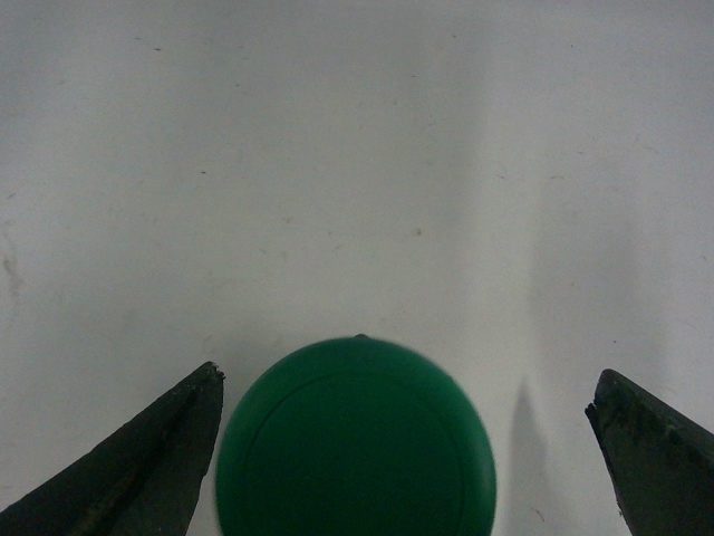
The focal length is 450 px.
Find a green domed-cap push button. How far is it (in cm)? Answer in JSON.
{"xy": [353, 440], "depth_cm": 6.9}
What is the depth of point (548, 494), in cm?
12.6
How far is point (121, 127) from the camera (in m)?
0.158
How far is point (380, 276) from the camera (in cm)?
14.3
